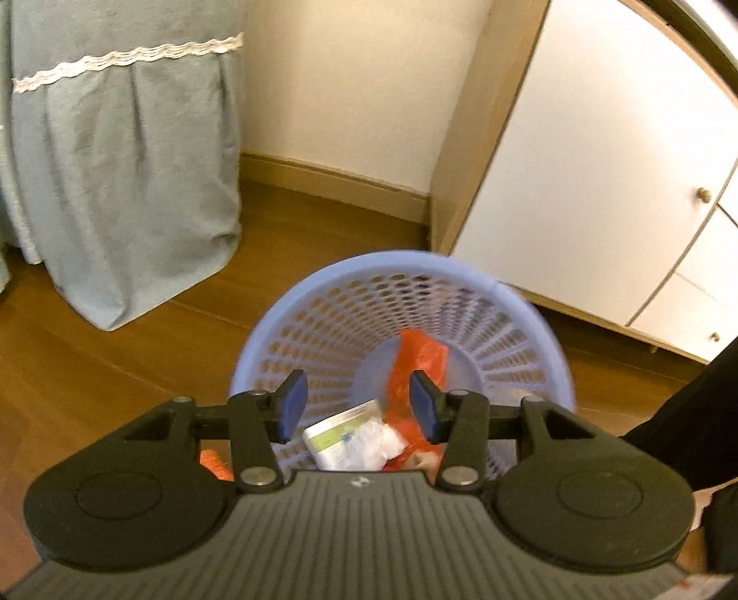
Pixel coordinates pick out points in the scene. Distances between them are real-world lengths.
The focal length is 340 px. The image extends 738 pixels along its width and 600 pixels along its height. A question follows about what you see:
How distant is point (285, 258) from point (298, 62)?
405 mm

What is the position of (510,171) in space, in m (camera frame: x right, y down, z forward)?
(0.188, -0.186, 0.412)

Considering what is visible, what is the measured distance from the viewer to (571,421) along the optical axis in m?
0.078

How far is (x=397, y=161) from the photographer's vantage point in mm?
671

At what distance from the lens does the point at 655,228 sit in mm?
400

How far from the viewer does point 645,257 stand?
0.440m

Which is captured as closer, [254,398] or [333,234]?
[254,398]

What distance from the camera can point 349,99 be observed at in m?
0.587

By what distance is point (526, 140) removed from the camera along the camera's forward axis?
1.224ft

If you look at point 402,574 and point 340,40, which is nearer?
point 402,574

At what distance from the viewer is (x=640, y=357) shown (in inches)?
24.76

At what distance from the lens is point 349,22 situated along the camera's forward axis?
471 mm

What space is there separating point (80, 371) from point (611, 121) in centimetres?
80.1

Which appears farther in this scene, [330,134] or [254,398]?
[330,134]

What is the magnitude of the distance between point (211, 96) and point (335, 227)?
363 millimetres

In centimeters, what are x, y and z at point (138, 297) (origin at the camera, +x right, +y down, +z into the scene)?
(-34.2, -1.7, 41.9)

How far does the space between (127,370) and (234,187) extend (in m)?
0.315
